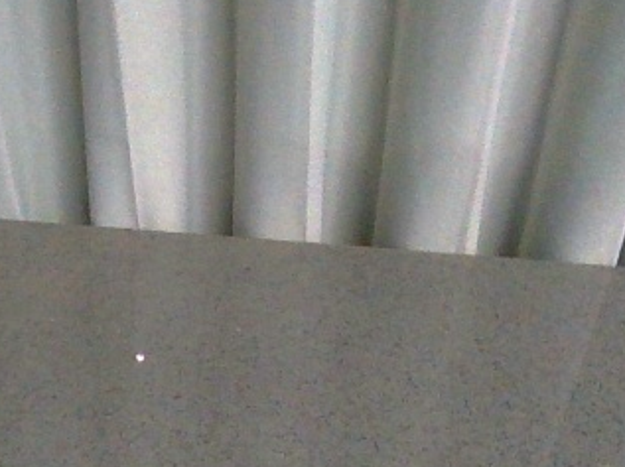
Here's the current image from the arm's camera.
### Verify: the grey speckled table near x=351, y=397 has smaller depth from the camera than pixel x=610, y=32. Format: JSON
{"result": true}

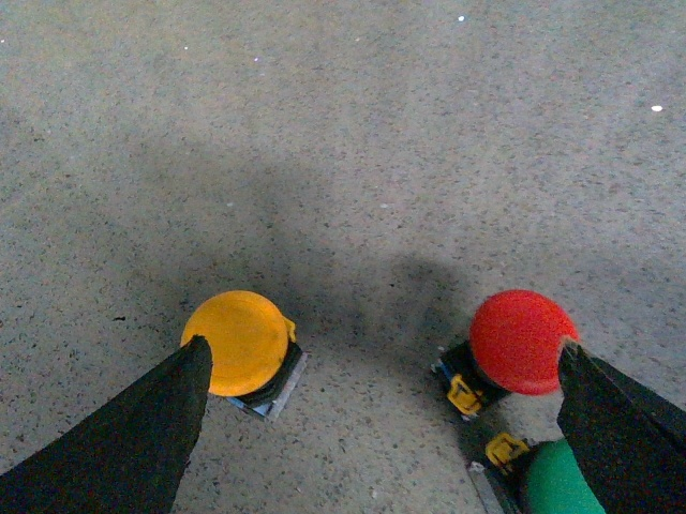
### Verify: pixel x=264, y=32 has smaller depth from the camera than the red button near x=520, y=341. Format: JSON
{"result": false}

